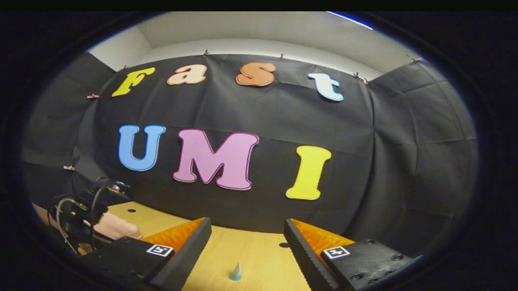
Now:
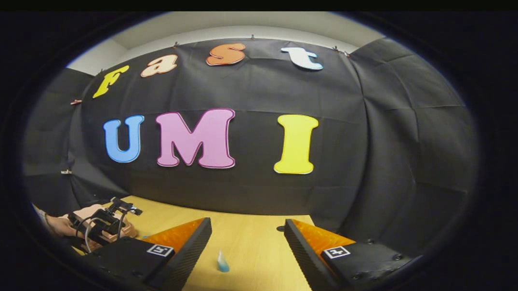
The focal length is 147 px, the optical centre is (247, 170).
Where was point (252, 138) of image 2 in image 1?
[271, 165]
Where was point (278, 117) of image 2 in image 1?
[297, 147]
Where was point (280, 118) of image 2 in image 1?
[298, 149]
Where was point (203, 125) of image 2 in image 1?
[226, 148]
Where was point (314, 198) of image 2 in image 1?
[315, 220]
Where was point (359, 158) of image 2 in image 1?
[360, 187]
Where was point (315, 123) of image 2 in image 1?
[329, 155]
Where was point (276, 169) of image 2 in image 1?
[287, 194]
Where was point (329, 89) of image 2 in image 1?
[344, 123]
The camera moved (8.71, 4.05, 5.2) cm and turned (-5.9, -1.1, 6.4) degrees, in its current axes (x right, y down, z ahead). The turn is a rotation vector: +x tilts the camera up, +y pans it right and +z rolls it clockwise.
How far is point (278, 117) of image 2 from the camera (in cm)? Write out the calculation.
Same point in image 1: (297, 147)
Lens distortion: too large to triangulate
Depth ~ 53.0 cm
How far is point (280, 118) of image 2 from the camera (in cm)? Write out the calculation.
Same point in image 1: (298, 149)
Lens distortion: too large to triangulate
Depth ~ 52.9 cm
